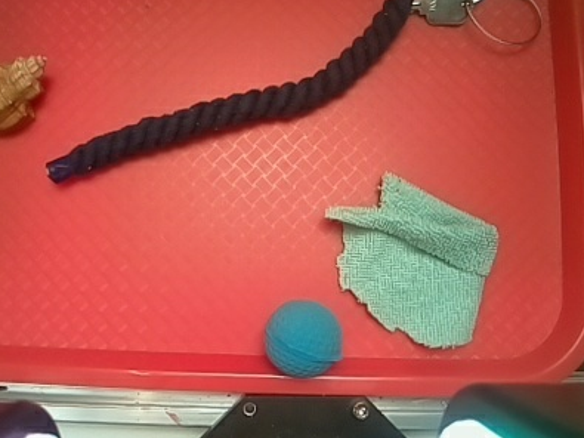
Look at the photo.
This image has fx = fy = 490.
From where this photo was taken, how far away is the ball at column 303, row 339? Around 24.6cm
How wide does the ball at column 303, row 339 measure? Around 4.0cm
